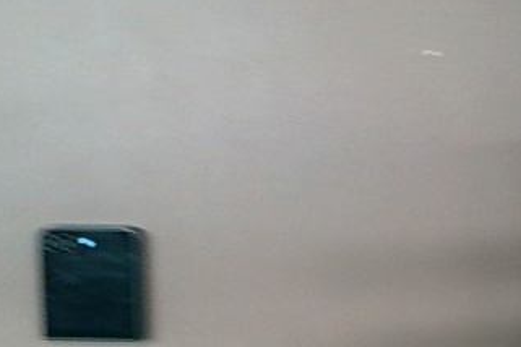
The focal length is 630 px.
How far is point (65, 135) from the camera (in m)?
0.441
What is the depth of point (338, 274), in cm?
44.7
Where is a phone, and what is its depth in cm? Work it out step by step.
Location: (94, 265)
Opposite edges: (94, 226), (94, 339)
Span in pixels = 339 − 226 = 113 px
True span ≈ 8.4 cm
Distance from the camera = focal length × true span / span in pixels = 630 × 8.4 / 113 = 46.8 cm
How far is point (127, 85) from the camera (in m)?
0.435
